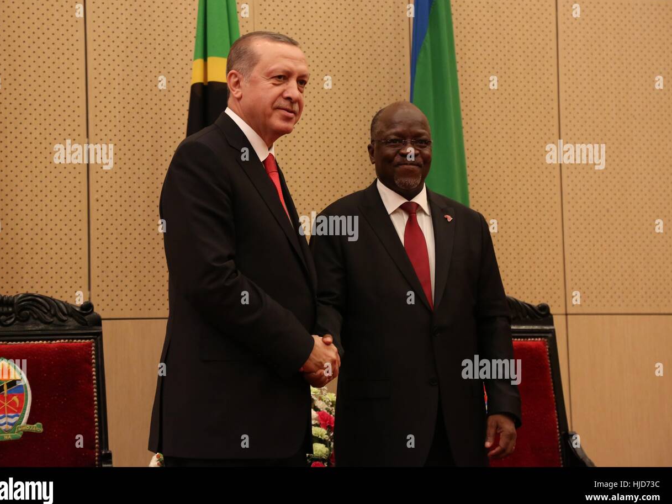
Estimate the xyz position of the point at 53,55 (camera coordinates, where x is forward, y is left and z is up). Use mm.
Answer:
(3838, 1420, 989)

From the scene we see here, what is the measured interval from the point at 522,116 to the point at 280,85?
2448mm

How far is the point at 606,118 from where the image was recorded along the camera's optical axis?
4.40m

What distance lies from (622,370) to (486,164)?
1392 millimetres

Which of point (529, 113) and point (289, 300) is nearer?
point (289, 300)

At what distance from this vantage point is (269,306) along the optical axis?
198 cm

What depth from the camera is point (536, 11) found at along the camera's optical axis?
4371 mm

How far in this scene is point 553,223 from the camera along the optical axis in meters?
4.33

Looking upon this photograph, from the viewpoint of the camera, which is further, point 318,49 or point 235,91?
point 318,49

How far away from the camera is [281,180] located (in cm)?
233

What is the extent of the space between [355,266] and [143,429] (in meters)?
1.87

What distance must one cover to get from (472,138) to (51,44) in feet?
7.46

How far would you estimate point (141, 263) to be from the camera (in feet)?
12.7

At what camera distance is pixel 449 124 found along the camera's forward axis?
388 cm

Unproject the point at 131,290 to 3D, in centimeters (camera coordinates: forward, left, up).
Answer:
(386, 104, -20)

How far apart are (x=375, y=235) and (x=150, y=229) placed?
1731 mm

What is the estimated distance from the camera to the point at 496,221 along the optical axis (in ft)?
14.0

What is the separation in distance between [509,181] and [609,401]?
1348mm

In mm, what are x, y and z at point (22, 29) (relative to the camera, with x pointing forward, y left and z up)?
(3806, 1566, 1111)

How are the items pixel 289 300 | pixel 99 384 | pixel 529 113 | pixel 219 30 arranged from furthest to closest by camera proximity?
1. pixel 529 113
2. pixel 219 30
3. pixel 99 384
4. pixel 289 300

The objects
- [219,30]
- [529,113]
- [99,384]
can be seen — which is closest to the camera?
[99,384]

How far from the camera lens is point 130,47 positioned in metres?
3.90

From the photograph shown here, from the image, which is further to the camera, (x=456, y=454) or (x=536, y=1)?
(x=536, y=1)
